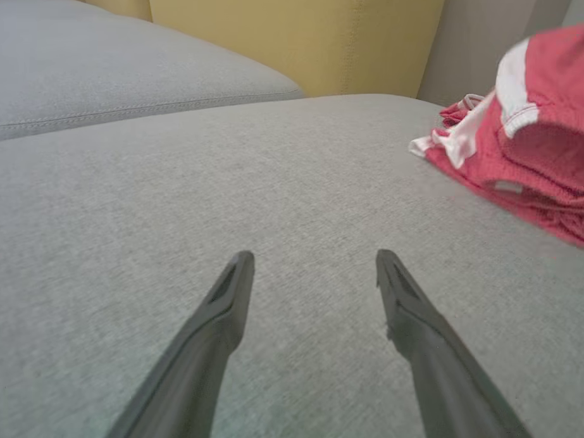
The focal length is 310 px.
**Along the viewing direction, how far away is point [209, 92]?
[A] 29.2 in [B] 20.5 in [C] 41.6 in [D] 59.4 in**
B

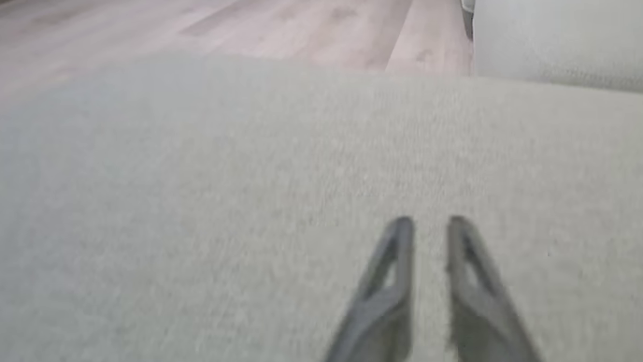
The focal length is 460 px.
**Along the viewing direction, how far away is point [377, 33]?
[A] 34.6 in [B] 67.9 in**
B

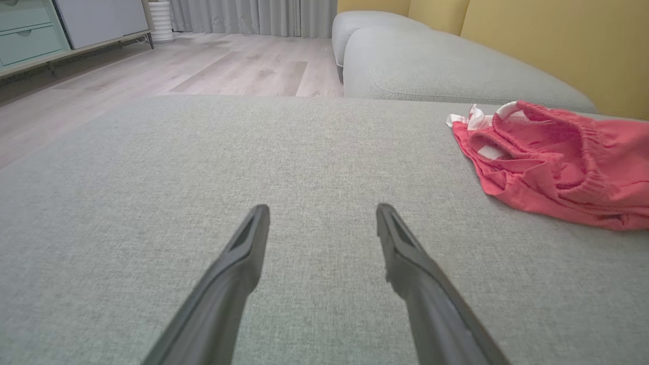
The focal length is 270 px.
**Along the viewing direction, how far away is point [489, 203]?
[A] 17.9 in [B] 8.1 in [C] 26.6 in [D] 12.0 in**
B

